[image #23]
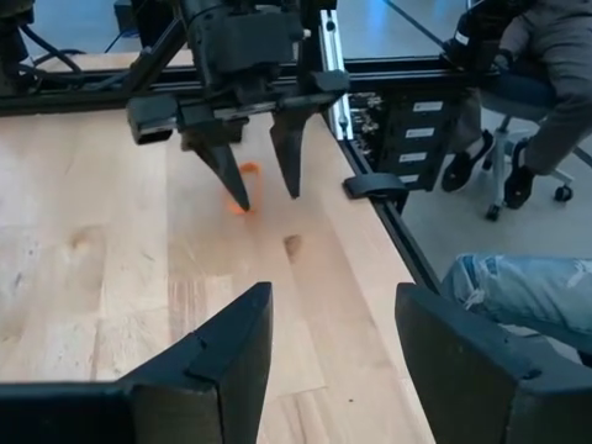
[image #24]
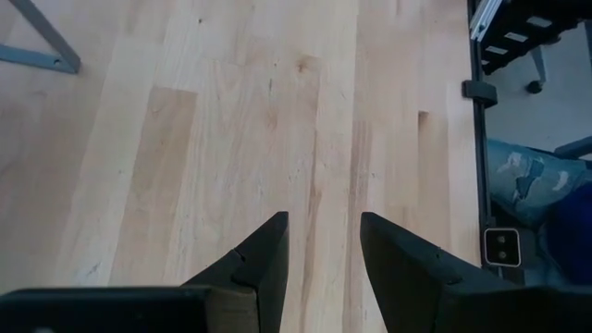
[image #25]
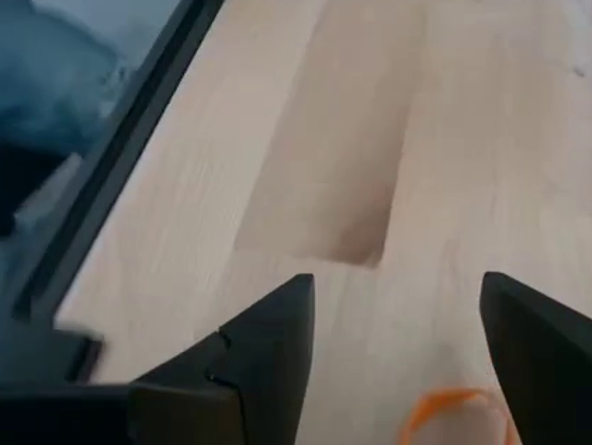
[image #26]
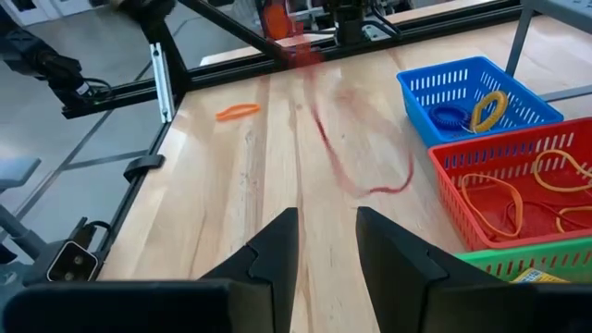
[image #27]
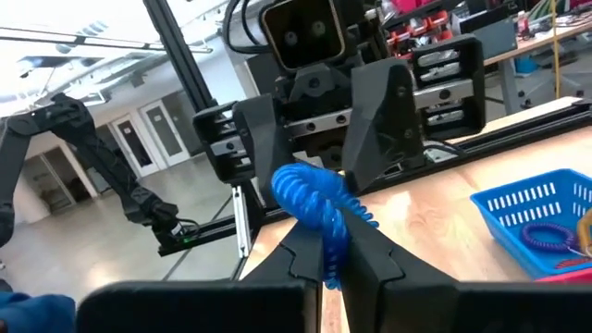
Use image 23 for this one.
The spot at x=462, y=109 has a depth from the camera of 59.3 cm.
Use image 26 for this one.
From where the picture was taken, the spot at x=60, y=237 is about 161.9 cm away.
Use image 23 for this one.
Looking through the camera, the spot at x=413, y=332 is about 9.3 cm away.
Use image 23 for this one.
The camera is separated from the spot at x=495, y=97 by 142.6 cm.
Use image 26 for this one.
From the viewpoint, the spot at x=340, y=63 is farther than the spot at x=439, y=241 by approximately 31.2 cm.
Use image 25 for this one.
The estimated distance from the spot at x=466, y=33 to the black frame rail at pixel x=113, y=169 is 15.2 cm.
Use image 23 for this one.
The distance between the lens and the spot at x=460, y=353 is 7.2 cm.
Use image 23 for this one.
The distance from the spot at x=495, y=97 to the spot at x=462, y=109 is 99.5 cm.
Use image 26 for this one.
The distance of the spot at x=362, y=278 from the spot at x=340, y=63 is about 44.2 cm.
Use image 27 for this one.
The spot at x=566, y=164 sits 45.6 cm from the camera.
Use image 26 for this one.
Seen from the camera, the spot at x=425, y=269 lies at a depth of 6.2 cm.
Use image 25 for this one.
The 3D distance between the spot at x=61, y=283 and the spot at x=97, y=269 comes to 1.1 cm.
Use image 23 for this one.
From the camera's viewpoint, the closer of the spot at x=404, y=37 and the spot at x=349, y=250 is the spot at x=349, y=250.
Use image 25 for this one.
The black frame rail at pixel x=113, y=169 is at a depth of 17.2 cm.
